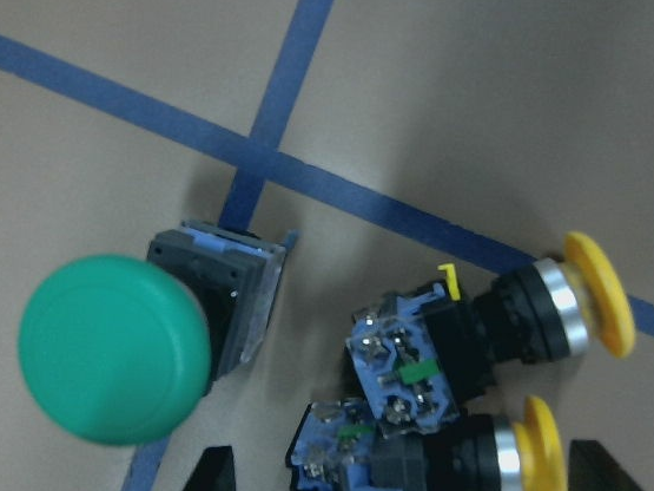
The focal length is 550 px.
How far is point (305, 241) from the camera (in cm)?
18.1
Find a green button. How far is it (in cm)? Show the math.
Pixel: (113, 339)
Edges: (19, 349), (209, 349)
Apparent size = 209 - 19 = 190 px
Real size ≈ 3.6 cm
Depth = focal length * real size / apparent size = 550 * 3.6 / 190 = 10.4 cm
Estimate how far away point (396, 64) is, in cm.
17.1
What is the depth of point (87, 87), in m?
0.172
